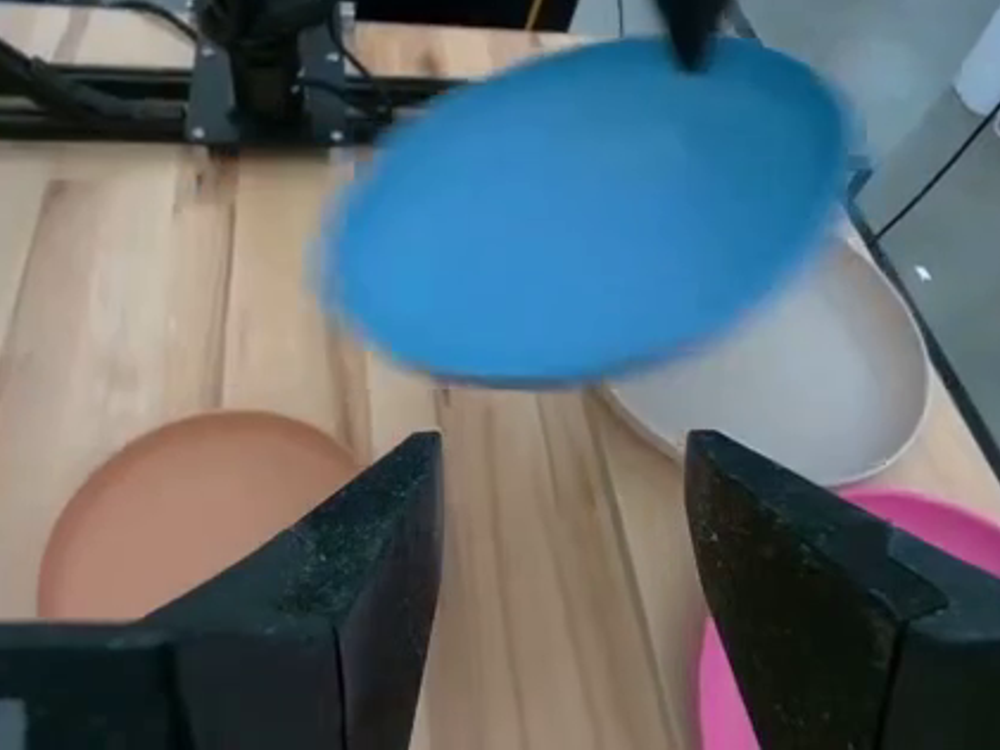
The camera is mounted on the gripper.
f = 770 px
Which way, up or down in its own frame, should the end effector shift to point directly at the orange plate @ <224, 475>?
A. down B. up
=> A.
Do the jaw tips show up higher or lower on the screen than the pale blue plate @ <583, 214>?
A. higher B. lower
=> B.
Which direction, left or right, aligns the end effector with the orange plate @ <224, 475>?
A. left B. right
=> A.
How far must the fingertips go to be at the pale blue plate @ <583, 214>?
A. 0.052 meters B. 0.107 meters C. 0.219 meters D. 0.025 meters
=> C.
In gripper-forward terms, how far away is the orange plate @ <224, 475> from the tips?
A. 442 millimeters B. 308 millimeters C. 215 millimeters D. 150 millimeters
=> B.
